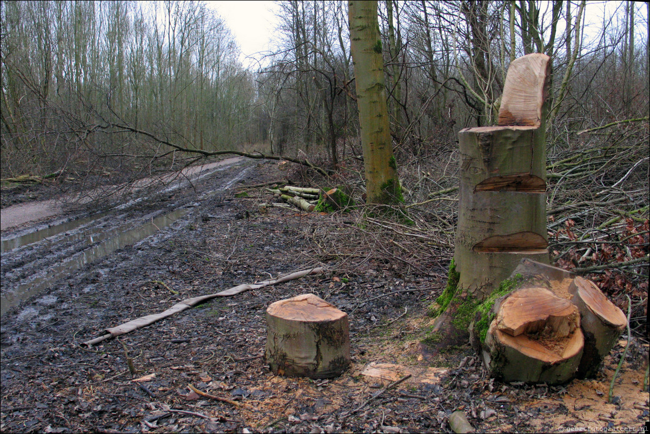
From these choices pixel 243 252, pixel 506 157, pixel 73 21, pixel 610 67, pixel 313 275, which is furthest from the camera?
pixel 73 21

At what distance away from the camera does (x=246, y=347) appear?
335cm

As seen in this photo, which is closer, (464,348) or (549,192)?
(464,348)

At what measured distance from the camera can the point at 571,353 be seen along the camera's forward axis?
211 cm

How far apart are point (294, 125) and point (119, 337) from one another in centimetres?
2492

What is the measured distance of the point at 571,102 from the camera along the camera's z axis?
32.3 feet

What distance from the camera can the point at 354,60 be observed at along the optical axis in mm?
6766

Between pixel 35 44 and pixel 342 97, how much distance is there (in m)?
14.7

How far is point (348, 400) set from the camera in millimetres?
2393

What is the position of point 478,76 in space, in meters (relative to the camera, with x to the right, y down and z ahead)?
(2.51, -2.30, 6.85)

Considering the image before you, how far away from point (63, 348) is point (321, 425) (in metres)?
2.49

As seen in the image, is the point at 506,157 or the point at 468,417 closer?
the point at 468,417

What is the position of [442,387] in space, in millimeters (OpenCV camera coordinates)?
(674, 974, 2393)

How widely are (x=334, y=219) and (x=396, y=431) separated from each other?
15.1 ft

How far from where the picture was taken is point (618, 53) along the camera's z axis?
10641 mm

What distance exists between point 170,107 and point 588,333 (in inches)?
1343

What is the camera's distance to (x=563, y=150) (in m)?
7.06

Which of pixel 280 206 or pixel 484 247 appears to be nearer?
pixel 484 247

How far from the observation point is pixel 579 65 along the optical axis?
888 centimetres

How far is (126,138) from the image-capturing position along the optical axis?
9781mm

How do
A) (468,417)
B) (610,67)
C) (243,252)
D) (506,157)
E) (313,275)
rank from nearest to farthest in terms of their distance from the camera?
(468,417)
(506,157)
(313,275)
(243,252)
(610,67)

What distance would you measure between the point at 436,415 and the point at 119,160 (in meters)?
8.99

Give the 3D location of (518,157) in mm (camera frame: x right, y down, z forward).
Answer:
(1159, -355, 2504)
